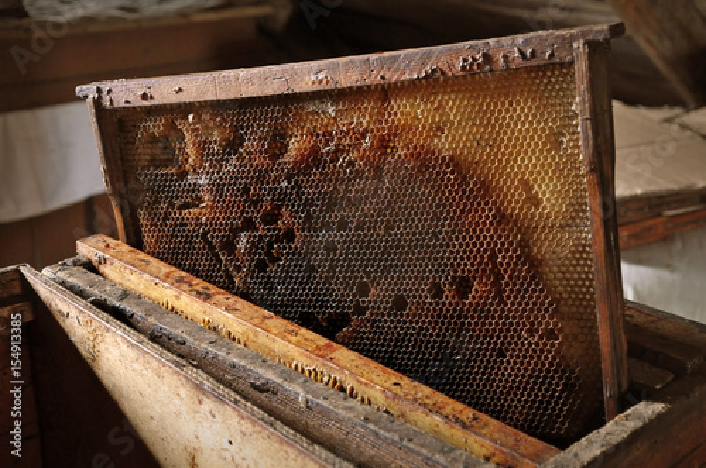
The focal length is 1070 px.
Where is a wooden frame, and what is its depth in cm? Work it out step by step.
Position in the image: (404, 72)
Endpoints: (91, 110), (612, 178)
Apparent size = √((612 - 91)² + (178 - 110)²) = 525 px
Actual size ≈ 39.9 cm
Distance = focal length · actual size / apparent size = 1070 · 39.9 / 525 = 81.3 cm
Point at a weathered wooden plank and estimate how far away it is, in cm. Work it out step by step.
Position in the image: (352, 71)
Endpoints: (81, 96), (619, 33)
Apparent size = √((619 - 81)² + (96 - 33)²) = 542 px
Actual size ≈ 44.3 cm
Distance = focal length · actual size / apparent size = 1070 · 44.3 / 542 = 87.5 cm
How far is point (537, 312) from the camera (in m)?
0.853
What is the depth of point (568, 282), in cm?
83.0
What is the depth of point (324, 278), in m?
0.966
